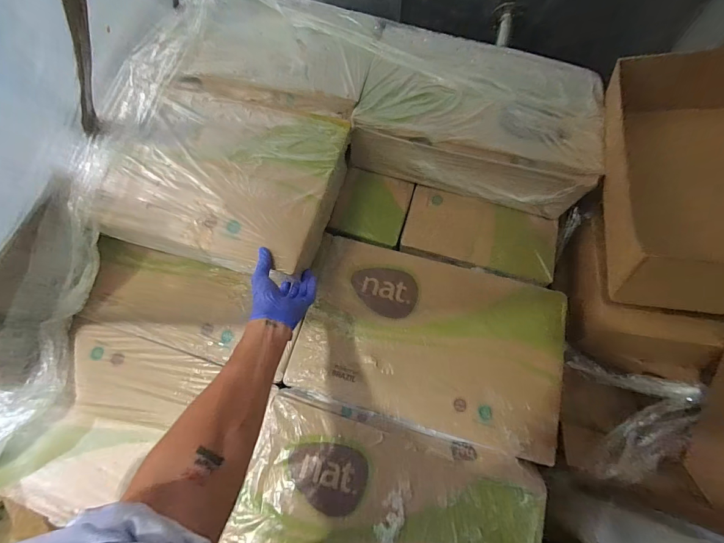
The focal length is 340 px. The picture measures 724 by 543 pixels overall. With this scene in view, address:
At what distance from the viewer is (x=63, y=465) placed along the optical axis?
24.75 inches

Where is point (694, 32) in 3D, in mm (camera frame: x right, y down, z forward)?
(770, -554, 798)

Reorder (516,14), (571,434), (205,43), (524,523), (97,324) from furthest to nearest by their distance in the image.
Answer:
1. (516,14)
2. (571,434)
3. (205,43)
4. (97,324)
5. (524,523)

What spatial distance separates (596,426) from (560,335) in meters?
0.302

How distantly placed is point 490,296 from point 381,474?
14.89 inches

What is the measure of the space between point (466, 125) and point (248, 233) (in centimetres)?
46.7

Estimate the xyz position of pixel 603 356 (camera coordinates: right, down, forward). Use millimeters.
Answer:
(521, 184, 742)

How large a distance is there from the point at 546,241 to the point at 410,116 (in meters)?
0.374

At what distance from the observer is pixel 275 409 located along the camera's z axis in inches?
23.17

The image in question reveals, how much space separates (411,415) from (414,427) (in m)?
0.026

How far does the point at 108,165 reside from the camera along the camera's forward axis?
2.037ft

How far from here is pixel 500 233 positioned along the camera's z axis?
2.339 feet

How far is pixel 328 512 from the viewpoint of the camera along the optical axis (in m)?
0.559

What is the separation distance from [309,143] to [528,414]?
62.6cm

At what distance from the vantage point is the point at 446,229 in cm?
73.9

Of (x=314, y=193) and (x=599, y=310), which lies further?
(x=599, y=310)

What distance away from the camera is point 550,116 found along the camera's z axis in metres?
0.667

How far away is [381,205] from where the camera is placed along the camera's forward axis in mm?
748

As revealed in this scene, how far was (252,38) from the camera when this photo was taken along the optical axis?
720 mm

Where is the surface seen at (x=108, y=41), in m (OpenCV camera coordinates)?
(-0.496, -0.451, 0.675)

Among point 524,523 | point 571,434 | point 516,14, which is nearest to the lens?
point 524,523

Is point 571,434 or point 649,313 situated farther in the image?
point 571,434
